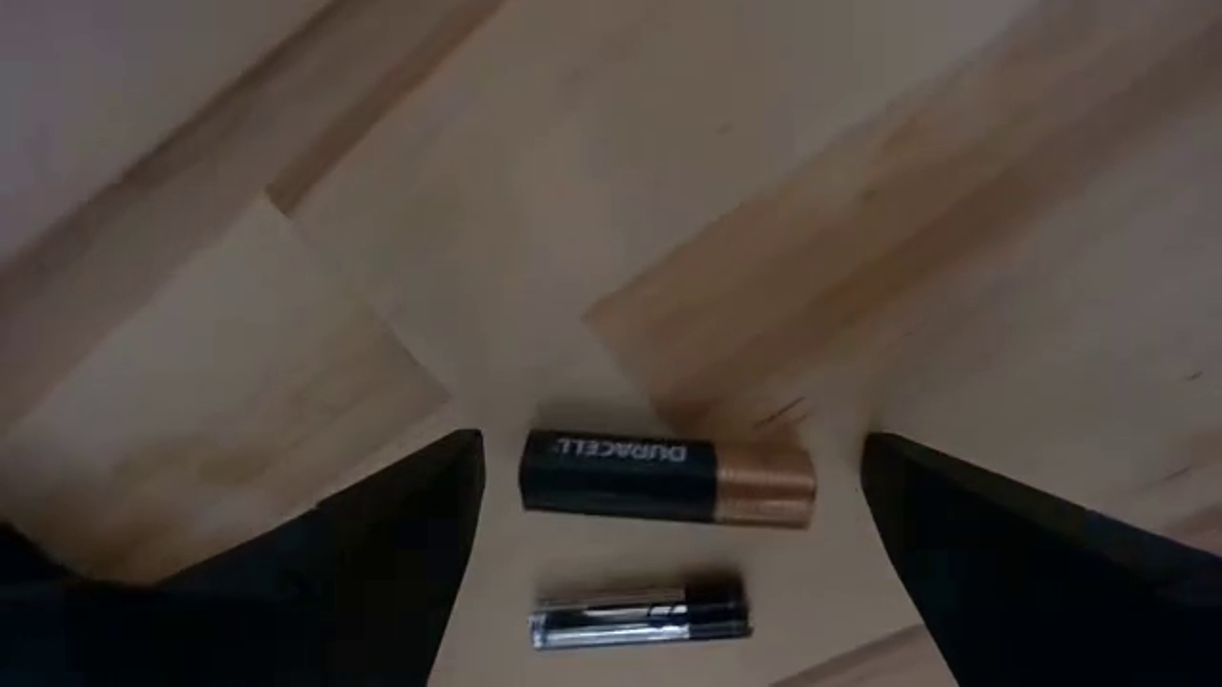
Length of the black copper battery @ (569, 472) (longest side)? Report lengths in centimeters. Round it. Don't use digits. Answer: five centimetres
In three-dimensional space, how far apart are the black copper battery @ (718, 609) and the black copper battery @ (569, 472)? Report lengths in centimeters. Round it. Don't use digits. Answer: four centimetres
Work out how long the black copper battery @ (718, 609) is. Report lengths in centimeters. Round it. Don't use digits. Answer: four centimetres
